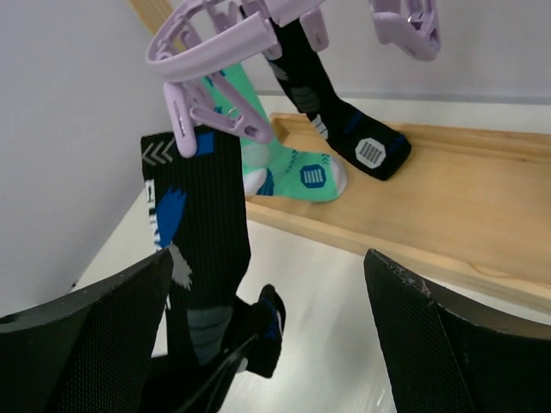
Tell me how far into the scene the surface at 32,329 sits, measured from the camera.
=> 6.5 cm
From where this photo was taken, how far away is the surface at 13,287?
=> 75.0 cm
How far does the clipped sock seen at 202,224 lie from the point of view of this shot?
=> 24.6 cm
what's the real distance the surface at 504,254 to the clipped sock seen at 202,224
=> 41.7 cm
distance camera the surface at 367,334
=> 47.0 cm
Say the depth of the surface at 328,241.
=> 55.3 cm
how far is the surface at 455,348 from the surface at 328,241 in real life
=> 48.1 cm
